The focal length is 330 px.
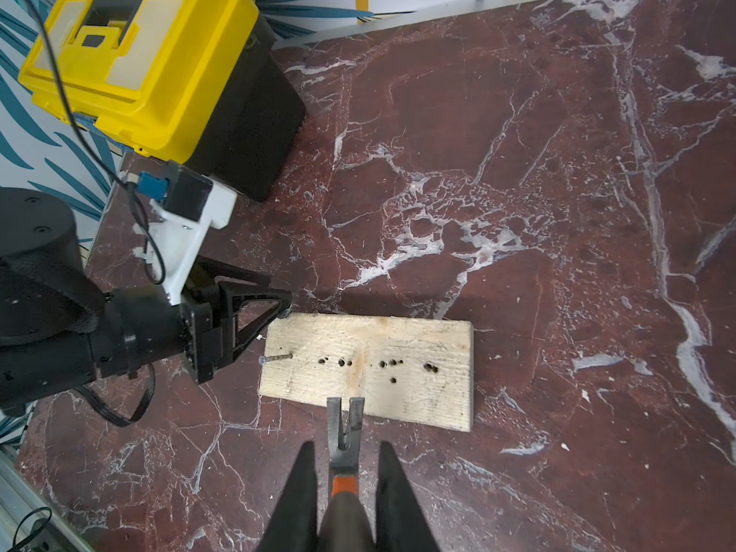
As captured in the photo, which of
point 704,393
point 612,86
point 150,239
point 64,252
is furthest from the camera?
point 612,86

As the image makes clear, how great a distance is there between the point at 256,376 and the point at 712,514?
386 millimetres

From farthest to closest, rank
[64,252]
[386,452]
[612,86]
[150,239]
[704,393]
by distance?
1. [612,86]
2. [704,393]
3. [150,239]
4. [64,252]
5. [386,452]

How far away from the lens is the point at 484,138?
0.346 m

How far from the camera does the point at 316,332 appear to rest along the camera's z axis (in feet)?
1.044

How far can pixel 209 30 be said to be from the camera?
0.291 m

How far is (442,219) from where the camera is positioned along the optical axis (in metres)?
0.342

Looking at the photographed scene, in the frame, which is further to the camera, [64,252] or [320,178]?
[320,178]

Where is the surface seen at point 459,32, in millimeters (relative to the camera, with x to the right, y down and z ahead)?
(105, -264, 384)

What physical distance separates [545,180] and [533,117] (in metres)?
0.066

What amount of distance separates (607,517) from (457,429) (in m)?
0.115

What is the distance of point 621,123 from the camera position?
305mm

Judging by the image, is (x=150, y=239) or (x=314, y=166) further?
(x=314, y=166)

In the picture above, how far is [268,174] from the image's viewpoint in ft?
1.357

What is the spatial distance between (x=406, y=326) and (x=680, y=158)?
10.12 inches

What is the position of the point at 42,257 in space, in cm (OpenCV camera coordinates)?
(-16.1, -0.9, 15.0)

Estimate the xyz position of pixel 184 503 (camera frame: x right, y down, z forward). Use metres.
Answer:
(-0.217, 0.250, 0.372)

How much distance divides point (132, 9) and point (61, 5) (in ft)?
0.633

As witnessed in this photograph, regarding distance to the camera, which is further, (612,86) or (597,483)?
(612,86)

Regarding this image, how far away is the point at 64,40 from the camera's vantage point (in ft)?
1.225

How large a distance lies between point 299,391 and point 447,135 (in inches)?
11.53

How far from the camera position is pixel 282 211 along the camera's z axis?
418mm

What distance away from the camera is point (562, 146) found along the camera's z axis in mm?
317
